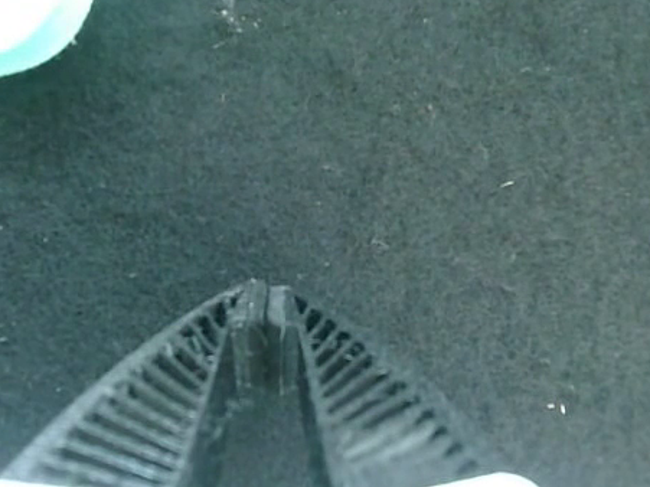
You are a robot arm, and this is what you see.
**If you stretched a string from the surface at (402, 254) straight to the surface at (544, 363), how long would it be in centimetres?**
3.9 cm

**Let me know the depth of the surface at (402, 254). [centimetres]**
15.0 cm

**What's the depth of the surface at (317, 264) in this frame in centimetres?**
15.0 cm

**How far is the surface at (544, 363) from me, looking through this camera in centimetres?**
14.8 cm

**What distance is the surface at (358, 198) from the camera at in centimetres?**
15.1 cm

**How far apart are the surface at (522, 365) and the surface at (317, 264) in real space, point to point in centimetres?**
5.1 cm

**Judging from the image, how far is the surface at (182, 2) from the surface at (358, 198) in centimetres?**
6.4 cm

